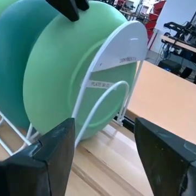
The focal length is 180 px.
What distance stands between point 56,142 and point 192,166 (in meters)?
0.049

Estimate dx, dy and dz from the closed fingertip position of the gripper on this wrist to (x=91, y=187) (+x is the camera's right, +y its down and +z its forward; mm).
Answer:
(-15, 124, 173)

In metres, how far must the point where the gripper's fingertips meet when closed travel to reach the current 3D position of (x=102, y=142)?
0.280

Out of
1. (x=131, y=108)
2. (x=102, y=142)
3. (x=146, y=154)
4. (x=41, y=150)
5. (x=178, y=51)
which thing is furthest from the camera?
(x=178, y=51)

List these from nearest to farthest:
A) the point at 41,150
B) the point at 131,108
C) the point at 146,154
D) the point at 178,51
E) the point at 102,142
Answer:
the point at 41,150
the point at 146,154
the point at 102,142
the point at 131,108
the point at 178,51

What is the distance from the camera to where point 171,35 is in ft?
9.195

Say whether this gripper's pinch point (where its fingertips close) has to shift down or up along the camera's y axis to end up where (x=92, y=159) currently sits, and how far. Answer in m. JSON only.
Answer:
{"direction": "down", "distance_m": 0.096}

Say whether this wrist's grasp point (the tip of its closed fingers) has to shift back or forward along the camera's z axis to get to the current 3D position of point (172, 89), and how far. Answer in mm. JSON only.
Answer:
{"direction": "forward", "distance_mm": 736}

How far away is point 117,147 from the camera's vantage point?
1.248 ft

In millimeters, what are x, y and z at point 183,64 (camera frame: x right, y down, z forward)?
(1297, -518, 2751)

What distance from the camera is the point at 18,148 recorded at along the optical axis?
0.294 metres

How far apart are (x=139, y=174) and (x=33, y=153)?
0.318m

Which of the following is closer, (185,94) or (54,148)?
(54,148)

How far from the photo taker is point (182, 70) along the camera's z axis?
3.040 meters

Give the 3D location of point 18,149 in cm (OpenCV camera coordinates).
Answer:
(-13.2, 8.6, 28.8)

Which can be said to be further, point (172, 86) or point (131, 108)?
point (172, 86)

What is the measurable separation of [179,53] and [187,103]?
236.3 centimetres

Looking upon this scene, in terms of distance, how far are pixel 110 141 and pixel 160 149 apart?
1.059ft

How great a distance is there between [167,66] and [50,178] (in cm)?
262.7

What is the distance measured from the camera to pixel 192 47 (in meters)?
2.466

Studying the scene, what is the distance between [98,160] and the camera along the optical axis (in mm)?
335

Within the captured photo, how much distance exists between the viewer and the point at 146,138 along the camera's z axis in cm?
9.0

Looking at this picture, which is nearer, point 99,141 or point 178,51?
point 99,141

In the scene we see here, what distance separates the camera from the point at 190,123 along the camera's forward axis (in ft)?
1.955

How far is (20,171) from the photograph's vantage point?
39 mm

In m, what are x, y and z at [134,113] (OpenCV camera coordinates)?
(0.109, 0.046, 0.537)

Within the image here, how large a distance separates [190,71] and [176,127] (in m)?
2.858
